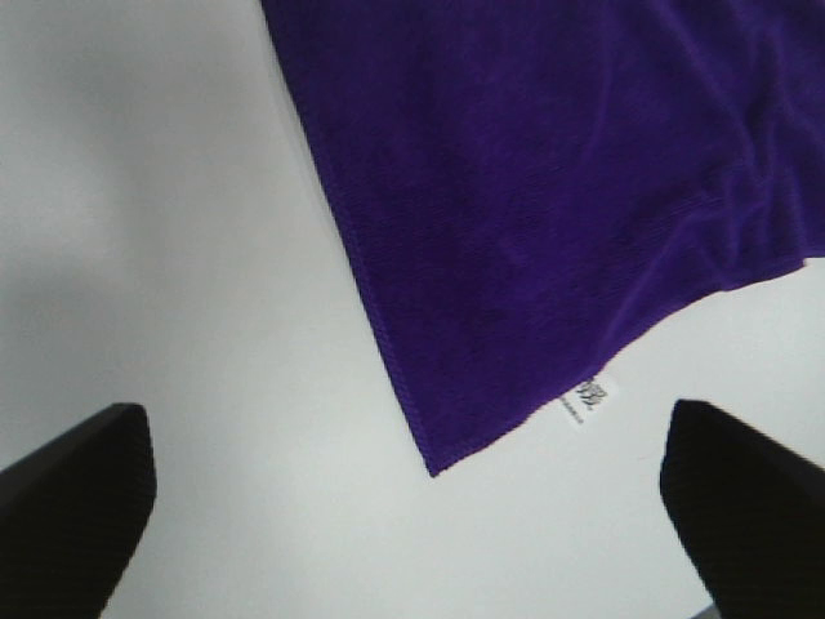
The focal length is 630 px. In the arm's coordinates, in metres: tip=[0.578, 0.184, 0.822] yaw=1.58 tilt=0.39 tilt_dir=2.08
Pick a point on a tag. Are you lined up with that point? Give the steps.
Tag: pixel (587, 399)
Where the gripper would land: (301, 321)
Offset right in the image ≈ 0.120 m
Offset up in the image ≈ -0.041 m
Image right, in the arm's axes = (cos(yaw), sin(yaw)) = (cos(1.58), sin(1.58)) = (-0.009, 1.000)
Image up, in the arm's axes = (-sin(yaw), cos(yaw)) = (-1.000, -0.009)
Move = offset right × image right + offset up × image up = 0.120 × (-0.009, 1.000) + (-0.041) × (-1.000, -0.009) = (0.040, 0.120) m
New position = tip + move = (0.578, 0.184) + (0.040, 0.120) = (0.618, 0.304) m
Distance to move = √(0.040² + 0.120²) = 0.126 m
Lined up (within 0.02 m)? 0.126 ≥ 0.02, so no
